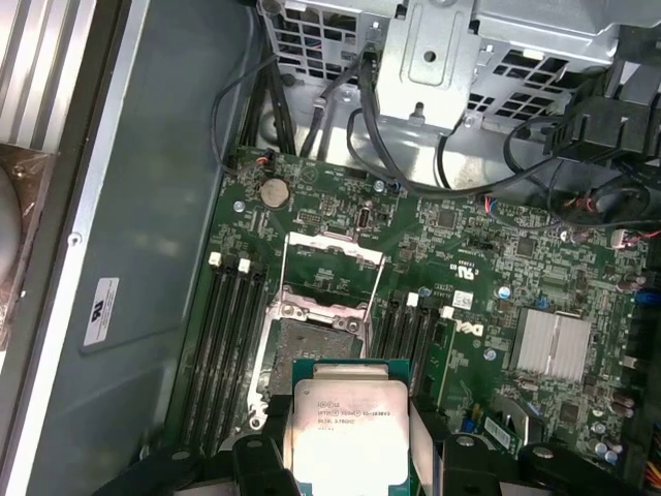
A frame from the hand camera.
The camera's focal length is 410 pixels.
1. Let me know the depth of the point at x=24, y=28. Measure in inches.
The depth is 13.1 inches.
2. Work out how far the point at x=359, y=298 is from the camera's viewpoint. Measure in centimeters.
Estimated at 28.8 centimeters.
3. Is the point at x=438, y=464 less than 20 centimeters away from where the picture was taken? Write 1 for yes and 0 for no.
1
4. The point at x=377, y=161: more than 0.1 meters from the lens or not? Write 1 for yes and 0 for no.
1
